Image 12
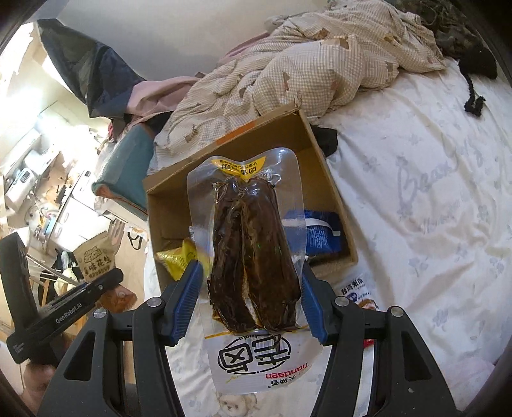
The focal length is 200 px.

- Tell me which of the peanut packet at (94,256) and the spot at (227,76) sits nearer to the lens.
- The peanut packet at (94,256)
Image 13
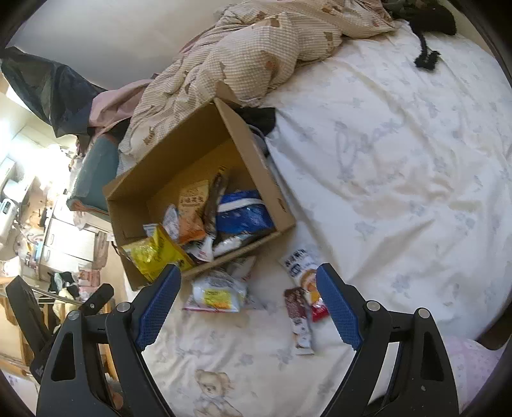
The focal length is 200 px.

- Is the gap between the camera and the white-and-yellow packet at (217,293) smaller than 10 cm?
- No
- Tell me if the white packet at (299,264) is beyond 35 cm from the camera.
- No
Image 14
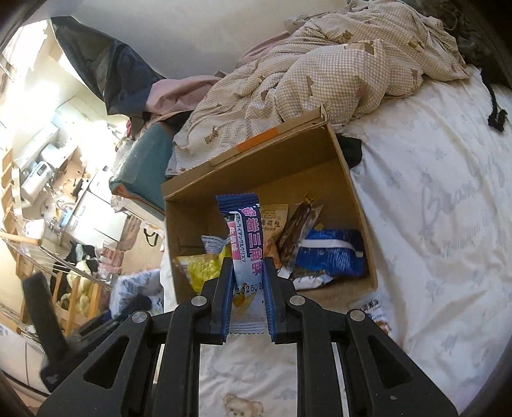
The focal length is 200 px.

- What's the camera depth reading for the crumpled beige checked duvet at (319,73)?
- 32.2 cm
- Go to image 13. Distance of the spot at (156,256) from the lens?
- 27.0 cm
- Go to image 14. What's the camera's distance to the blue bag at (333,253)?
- 22.0 cm
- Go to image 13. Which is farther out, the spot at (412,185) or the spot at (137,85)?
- The spot at (137,85)
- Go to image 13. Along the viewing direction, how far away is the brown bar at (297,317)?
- 20.3 cm
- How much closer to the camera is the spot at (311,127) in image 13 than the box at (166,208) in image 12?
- 5.1 cm
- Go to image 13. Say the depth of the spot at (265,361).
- 21.0 cm
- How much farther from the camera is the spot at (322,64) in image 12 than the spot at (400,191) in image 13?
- 11.5 cm
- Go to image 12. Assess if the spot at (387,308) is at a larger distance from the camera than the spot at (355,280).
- No
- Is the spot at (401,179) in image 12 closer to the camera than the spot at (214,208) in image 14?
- Yes
